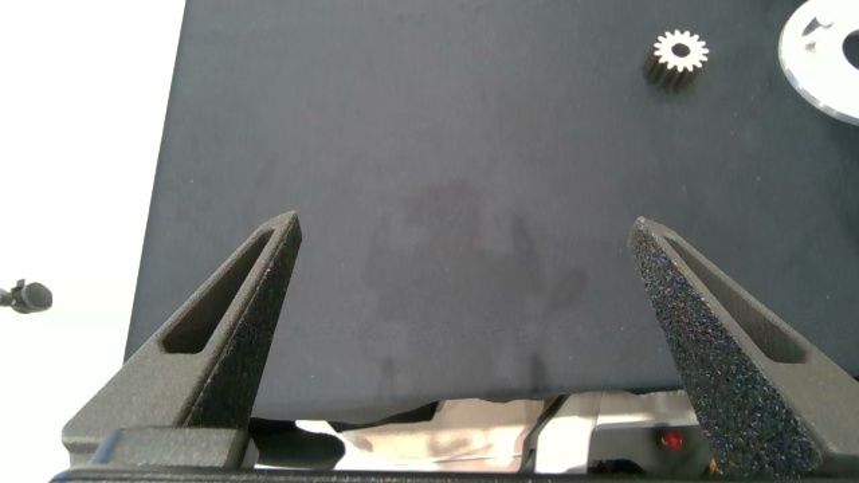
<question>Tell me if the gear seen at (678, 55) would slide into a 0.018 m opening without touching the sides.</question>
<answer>no</answer>
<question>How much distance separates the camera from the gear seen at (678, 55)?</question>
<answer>~0.362 m</answer>
